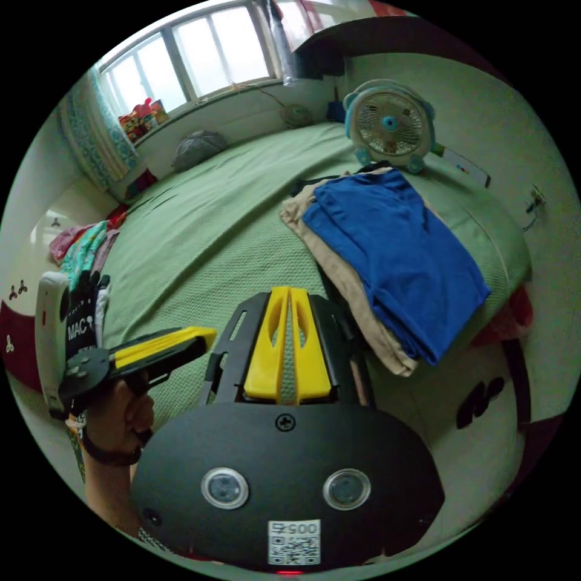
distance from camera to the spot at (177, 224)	47 cm
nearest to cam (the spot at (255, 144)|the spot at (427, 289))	the spot at (427, 289)
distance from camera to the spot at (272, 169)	52 cm
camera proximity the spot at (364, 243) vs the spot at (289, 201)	the spot at (364, 243)
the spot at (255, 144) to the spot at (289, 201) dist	99 cm
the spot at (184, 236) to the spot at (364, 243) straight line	48 cm
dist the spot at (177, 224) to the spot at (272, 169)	39 cm
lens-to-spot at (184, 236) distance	43 cm
